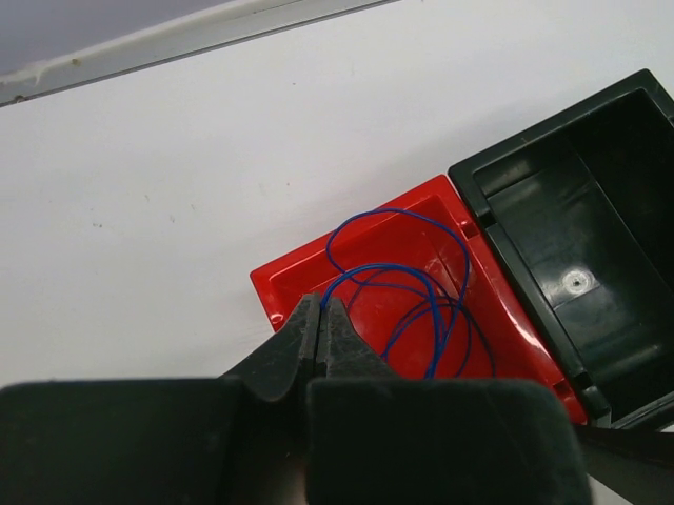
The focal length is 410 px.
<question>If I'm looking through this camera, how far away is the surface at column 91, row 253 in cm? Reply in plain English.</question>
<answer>Depth: 32.8 cm.</answer>
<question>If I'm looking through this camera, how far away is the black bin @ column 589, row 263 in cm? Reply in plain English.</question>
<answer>Depth: 27.4 cm.</answer>
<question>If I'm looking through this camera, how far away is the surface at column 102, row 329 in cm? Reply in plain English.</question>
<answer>Depth: 31.6 cm.</answer>
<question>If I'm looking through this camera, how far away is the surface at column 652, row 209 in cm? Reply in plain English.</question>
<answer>Depth: 25.0 cm.</answer>
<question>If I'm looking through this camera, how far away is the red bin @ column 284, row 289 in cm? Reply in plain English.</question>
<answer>Depth: 23.1 cm.</answer>
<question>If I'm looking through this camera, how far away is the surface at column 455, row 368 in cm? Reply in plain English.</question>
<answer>Depth: 27.3 cm.</answer>
